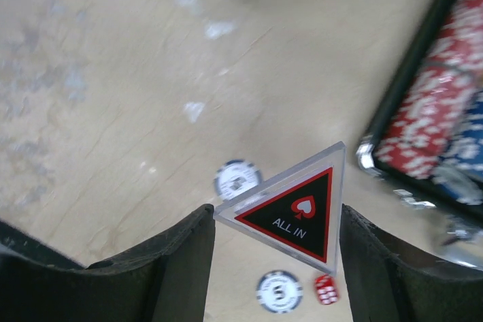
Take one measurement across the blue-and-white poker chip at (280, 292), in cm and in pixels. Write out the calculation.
True size ≈ 4.1 cm
Endpoints: (256, 292), (302, 292)
Size in pixels = 302 - 256 = 46 px
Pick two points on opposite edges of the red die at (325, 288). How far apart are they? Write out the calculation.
True size ≈ 2.3 cm
Endpoints: (321, 276), (330, 303)
Size in pixels = √((330 - 321)² + (303 - 276)²) = 28 px
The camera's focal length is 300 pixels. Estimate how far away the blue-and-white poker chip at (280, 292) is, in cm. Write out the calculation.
Distance = focal length · true size / size in pixels = 300 · 4.1 / 46 = 26.7 cm
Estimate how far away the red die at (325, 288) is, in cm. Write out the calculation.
Distance = focal length · true size / size in pixels = 300 · 2.3 / 28 = 24.6 cm
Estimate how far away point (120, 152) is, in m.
0.258
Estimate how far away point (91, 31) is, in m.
0.248
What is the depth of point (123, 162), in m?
0.259
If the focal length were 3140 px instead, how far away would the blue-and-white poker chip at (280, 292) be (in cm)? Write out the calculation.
Distance = focal length · true size / size in pixels = 3140 · 4.1 / 46 = 279.9 cm
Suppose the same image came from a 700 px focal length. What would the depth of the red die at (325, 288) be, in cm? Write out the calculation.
Distance = focal length · true size / size in pixels = 700 · 2.3 / 28 = 57.5 cm
